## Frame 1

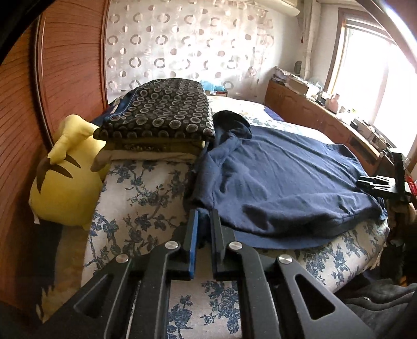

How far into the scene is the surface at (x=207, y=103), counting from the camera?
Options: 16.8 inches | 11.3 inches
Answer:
11.3 inches
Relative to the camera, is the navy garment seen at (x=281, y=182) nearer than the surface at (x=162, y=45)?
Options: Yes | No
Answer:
Yes
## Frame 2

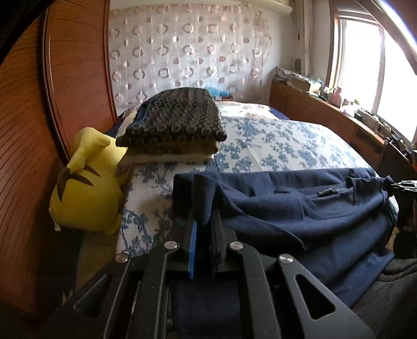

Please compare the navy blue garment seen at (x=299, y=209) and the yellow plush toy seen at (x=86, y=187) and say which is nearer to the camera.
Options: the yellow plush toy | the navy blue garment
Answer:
the navy blue garment
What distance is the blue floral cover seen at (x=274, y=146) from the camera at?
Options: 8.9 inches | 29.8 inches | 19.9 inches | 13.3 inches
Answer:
13.3 inches
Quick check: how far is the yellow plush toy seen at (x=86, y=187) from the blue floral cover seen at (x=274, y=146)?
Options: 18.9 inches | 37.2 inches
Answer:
18.9 inches
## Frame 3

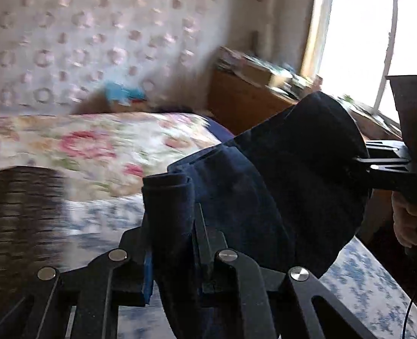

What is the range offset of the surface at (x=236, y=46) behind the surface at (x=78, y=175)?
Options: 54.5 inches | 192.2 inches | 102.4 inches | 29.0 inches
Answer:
54.5 inches
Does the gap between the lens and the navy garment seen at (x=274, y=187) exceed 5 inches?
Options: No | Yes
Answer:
Yes
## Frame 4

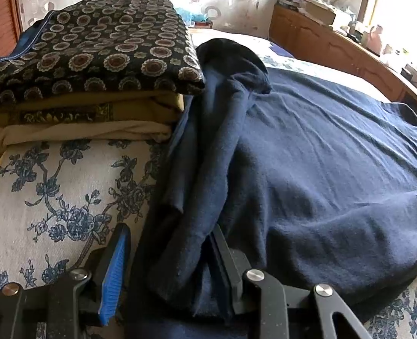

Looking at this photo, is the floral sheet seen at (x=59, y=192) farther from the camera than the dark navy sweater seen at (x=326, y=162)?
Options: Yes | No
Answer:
No
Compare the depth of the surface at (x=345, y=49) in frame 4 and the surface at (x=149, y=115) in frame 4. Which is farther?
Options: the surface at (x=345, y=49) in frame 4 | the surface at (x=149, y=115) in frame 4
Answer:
the surface at (x=345, y=49) in frame 4
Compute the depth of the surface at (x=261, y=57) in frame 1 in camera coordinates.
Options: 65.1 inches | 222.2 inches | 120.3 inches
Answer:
65.1 inches
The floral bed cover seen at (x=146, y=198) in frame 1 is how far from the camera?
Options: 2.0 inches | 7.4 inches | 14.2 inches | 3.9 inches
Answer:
7.4 inches
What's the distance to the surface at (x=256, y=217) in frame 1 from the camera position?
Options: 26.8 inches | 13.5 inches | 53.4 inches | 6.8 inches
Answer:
6.8 inches
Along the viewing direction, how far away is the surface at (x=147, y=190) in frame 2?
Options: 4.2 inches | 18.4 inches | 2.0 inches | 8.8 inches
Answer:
8.8 inches
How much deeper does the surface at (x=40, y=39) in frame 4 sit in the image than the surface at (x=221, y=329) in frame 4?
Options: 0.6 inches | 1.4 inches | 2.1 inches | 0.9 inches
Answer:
2.1 inches
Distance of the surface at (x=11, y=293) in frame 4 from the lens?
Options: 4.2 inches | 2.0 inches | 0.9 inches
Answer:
2.0 inches
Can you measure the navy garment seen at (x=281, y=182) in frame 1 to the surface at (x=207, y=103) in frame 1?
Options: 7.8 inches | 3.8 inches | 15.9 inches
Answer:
7.8 inches
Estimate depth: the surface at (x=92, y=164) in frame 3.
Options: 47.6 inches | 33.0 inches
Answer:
33.0 inches
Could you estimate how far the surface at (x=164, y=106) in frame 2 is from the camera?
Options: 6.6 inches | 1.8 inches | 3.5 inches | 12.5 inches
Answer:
12.5 inches
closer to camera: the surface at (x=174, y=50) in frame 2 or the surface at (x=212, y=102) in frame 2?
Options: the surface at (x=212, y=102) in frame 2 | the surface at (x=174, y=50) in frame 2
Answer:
the surface at (x=212, y=102) in frame 2
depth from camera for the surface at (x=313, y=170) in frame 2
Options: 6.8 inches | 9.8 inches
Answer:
9.8 inches
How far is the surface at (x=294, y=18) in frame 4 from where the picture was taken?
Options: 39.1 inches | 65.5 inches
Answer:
65.5 inches
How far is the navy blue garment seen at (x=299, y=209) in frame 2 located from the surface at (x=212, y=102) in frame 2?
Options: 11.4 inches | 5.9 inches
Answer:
11.4 inches
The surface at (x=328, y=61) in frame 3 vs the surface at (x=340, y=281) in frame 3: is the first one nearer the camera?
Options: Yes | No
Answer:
No
